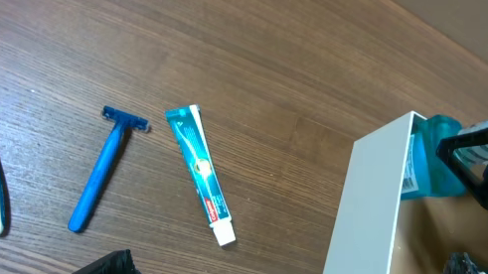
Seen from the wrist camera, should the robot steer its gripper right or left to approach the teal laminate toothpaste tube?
Left.
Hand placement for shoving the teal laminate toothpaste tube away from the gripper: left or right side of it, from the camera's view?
Right.
